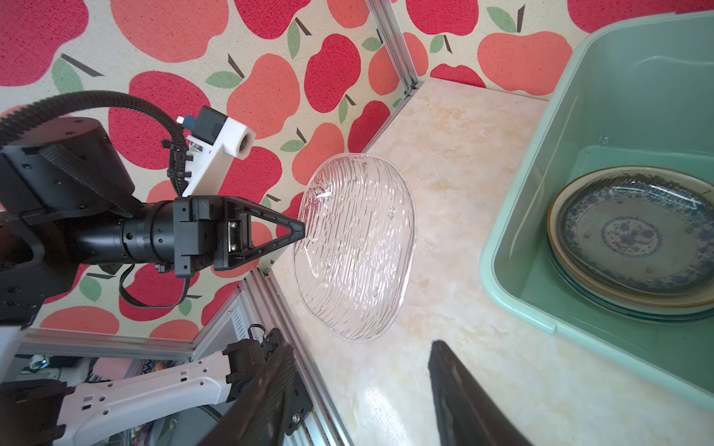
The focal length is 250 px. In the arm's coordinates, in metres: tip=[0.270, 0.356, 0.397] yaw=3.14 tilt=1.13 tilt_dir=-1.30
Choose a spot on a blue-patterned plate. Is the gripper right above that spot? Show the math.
Blue-patterned plate: at (633, 239)
Going straight down, the gripper lands at: (485, 380)
Error right in the image ≈ 0.222 m
Error up in the image ≈ 0.139 m
Image right, in the arm's axes = (cos(yaw), sin(yaw)) = (cos(3.14), sin(3.14)) = (-1.000, 0.002)
Image up, in the arm's axes = (-sin(yaw), cos(yaw)) = (-0.002, -1.000)
Move = error right × image right + error up × image up = 0.222 × (-1.000, 0.002) + 0.139 × (-0.002, -1.000) = (-0.222, -0.139) m
Target = tip + move = (0.270, 0.356) + (-0.222, -0.139) = (0.048, 0.217) m
Length of the move = √((-0.222)² + (-0.139)²) = 0.262 m
Lined up (within 0.02 m)? 0.262 ≥ 0.02, so no
